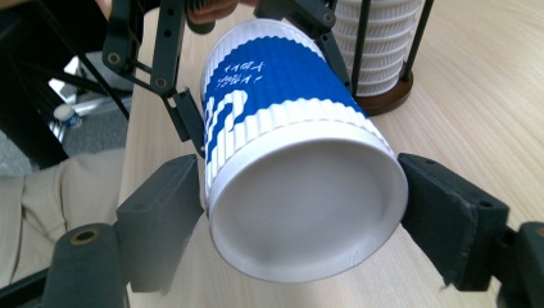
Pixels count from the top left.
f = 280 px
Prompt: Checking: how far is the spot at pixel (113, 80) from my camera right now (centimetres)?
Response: Looks like 153 cm.

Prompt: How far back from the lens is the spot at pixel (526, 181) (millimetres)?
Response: Somewhere near 219 mm.

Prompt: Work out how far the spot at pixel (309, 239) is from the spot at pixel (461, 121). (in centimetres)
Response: They're about 24 cm apart.

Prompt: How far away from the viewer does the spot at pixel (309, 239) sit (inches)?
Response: Approximately 4 in.

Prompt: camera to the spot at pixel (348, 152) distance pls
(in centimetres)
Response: Around 7 cm.

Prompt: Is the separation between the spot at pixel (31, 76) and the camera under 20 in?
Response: No

